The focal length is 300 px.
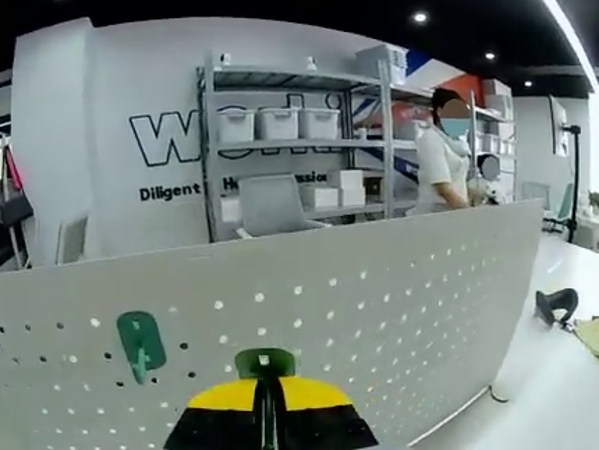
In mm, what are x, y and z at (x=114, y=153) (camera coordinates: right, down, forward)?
(-1517, -620, 2061)

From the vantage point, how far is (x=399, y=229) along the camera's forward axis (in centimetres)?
21.2

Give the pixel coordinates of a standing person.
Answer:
[453,163]

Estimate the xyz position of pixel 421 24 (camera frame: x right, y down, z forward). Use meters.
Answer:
(1.548, -2.403, 2.726)

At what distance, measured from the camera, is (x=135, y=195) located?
2.210 m

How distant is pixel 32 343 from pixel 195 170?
2451 mm

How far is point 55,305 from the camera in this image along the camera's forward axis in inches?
4.82

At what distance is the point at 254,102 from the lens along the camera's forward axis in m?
2.490

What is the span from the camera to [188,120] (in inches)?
89.90

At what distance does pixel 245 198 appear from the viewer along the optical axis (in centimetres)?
209.9

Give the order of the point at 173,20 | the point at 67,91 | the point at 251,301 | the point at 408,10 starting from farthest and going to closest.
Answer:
the point at 408,10, the point at 173,20, the point at 67,91, the point at 251,301

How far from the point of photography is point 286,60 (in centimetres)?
253.6

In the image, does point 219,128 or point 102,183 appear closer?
point 219,128

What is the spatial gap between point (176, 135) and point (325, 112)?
124.6cm

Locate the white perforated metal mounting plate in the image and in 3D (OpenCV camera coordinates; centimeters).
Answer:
(367,303), at (5.2, 5.8, 21.5)

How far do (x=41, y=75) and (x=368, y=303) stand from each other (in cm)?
268.8

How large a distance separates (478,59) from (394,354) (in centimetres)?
484.4

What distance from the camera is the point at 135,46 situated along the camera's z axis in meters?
1.926

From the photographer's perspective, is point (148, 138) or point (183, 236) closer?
point (148, 138)
